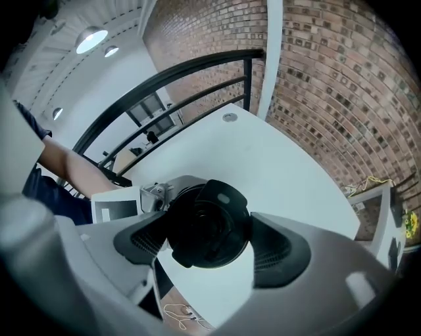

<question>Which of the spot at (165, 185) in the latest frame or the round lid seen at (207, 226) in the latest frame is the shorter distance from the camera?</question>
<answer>The round lid seen at (207, 226) in the latest frame, I think.</answer>
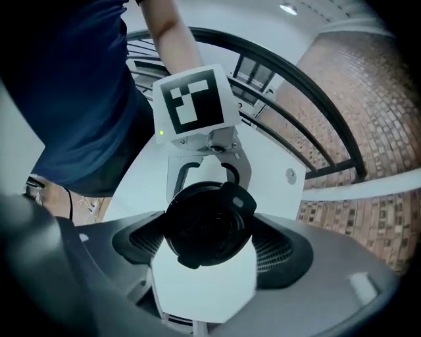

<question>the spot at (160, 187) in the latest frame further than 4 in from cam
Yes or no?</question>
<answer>Yes.</answer>
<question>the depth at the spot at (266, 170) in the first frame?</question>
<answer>Estimated at 11.0 in.</answer>
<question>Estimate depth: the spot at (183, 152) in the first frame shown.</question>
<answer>Roughly 14.6 in.</answer>
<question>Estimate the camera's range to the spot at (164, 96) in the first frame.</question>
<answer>I'd say 142.4 in.</answer>
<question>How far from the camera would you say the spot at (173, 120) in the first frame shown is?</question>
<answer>The spot at (173, 120) in the first frame shown sits about 162.0 in away.</answer>
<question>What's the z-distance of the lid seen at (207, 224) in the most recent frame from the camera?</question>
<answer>The depth is 3.5 in.</answer>
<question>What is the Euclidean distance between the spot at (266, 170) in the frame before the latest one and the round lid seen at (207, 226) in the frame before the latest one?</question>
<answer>Approximately 10.2 in.</answer>
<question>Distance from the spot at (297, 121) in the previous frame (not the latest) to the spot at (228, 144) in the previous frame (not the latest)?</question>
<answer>roughly 33.9 in</answer>
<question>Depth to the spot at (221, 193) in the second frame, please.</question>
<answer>Roughly 3.7 in.</answer>
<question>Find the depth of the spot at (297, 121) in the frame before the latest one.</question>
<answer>The camera is 26.9 in from the spot at (297, 121) in the frame before the latest one.</answer>
